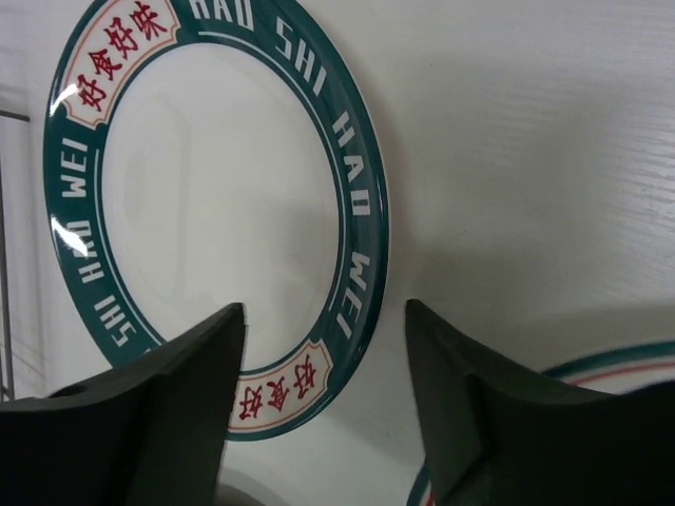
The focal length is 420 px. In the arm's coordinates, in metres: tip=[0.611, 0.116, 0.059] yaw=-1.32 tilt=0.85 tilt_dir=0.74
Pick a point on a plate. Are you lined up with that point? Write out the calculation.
Plate: at (214, 171)
Spot straight below the gripper: (339, 302)
Error right in the image ≈ -0.067 m
Error up in the image ≈ 0.052 m
Image right, in the arm's axes = (cos(yaw), sin(yaw)) = (cos(-1.32), sin(-1.32)) = (0.248, -0.969)
Image up, in the arm's axes = (-sin(yaw), cos(yaw)) = (0.969, 0.248)
Move = error right × image right + error up × image up = -0.067 × (0.248, -0.969) + 0.052 × (0.969, 0.248) = (0.034, 0.078) m
New position = tip + move = (0.611, 0.116) + (0.034, 0.078) = (0.645, 0.194) m
Distance to move = √(0.034² + 0.078²) = 0.085 m
Lined up (within 0.02 m)? 0.085 ≥ 0.02, so no
